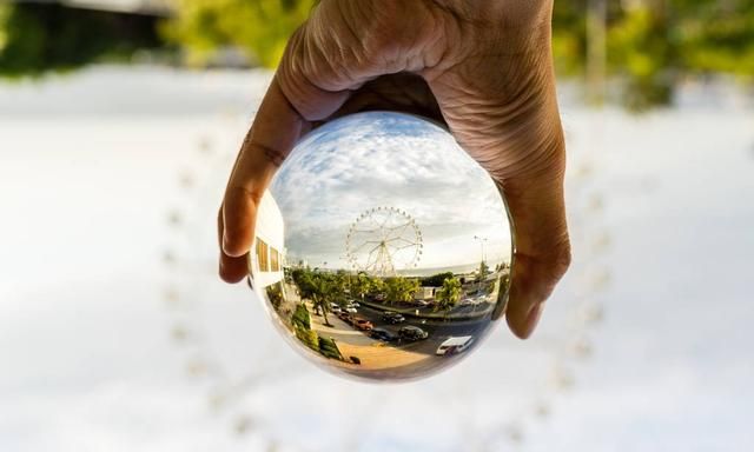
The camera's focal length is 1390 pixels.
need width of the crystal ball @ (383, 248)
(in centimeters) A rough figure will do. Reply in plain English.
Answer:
In reality, the crystal ball @ (383, 248) is 10cm wide.
